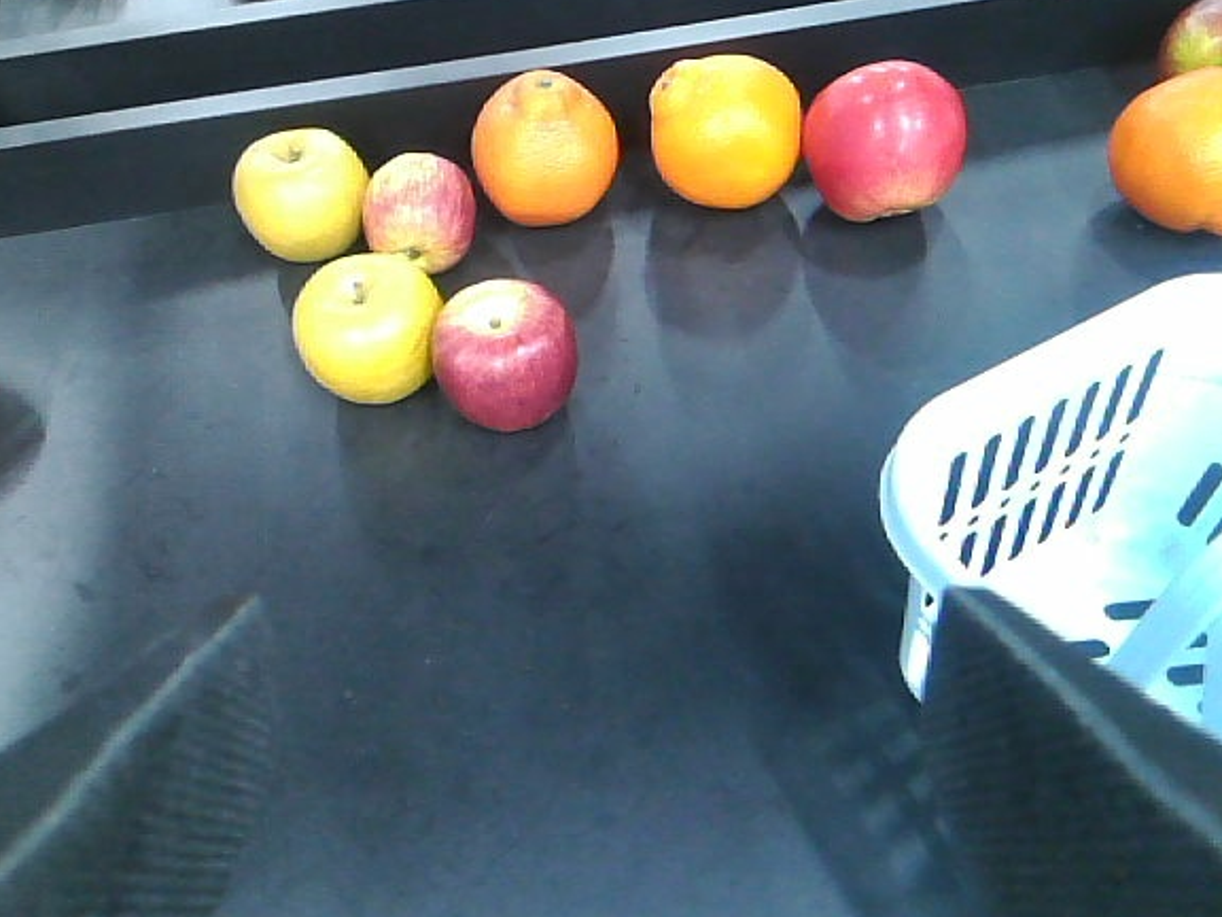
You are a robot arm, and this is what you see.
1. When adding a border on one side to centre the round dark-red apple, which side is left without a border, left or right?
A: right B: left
B
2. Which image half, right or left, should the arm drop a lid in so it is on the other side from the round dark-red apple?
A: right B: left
B
